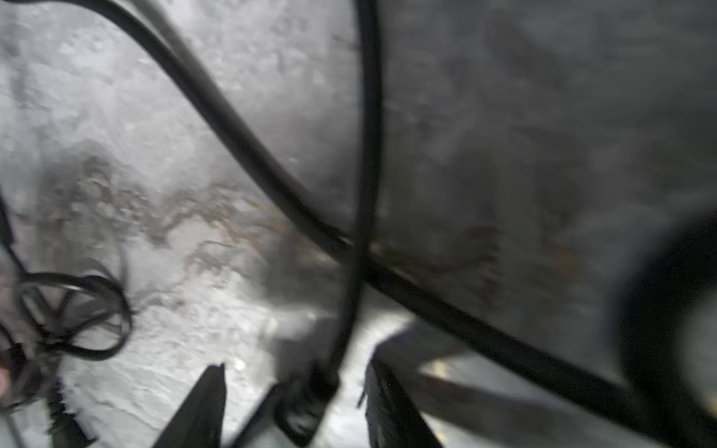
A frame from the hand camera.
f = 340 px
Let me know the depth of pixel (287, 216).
9.0 centimetres.
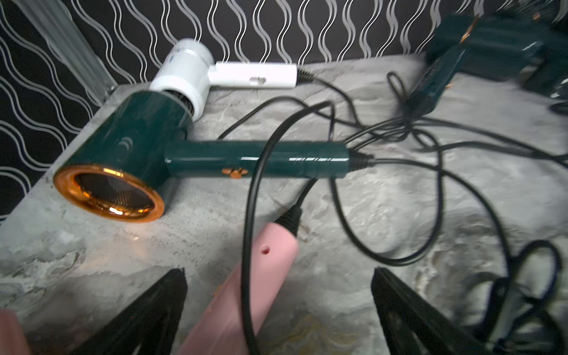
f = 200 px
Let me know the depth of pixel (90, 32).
34.2 centimetres.
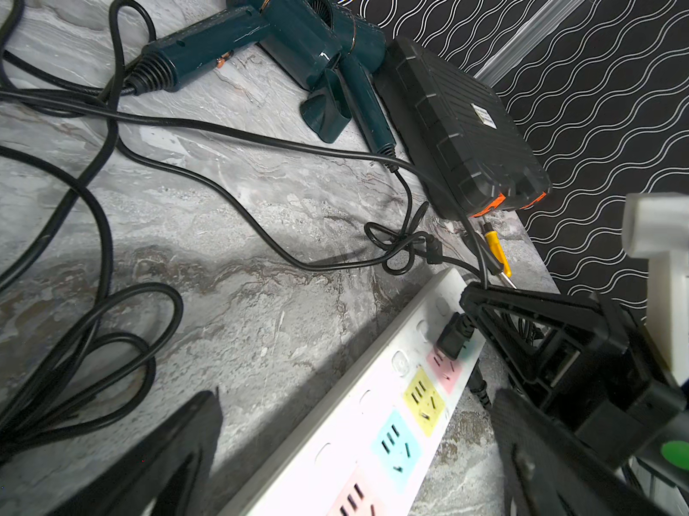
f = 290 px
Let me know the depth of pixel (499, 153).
44.5 centimetres.
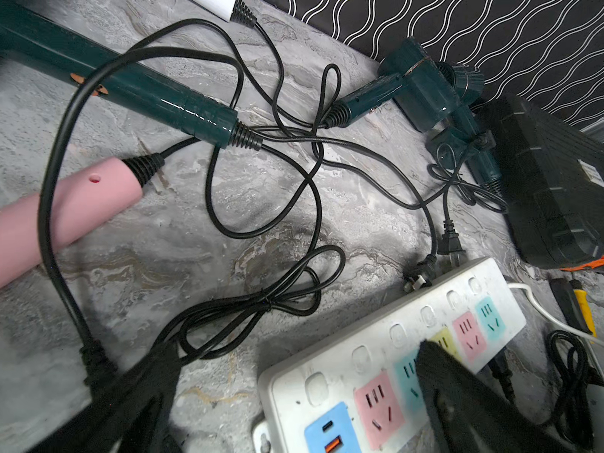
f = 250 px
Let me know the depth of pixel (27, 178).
16.7 centimetres.
